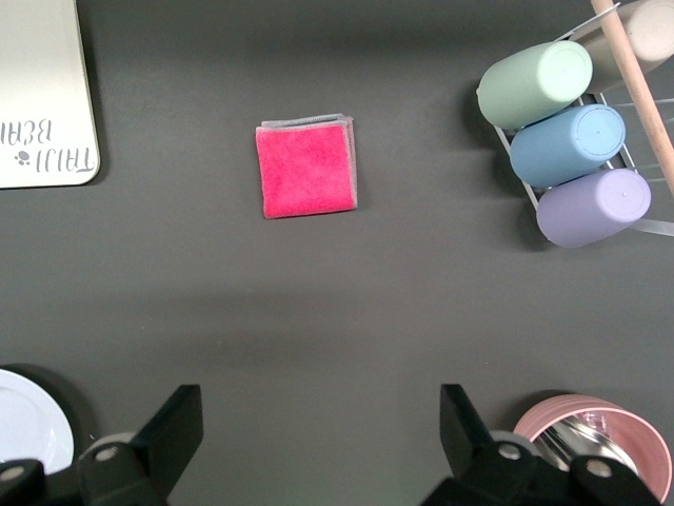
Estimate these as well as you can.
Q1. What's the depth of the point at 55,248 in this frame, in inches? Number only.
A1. 22.2

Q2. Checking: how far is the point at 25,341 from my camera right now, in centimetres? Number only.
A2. 59.3

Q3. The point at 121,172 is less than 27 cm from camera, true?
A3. no

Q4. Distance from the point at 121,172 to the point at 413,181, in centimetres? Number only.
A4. 38.9

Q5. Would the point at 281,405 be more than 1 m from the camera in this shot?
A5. no

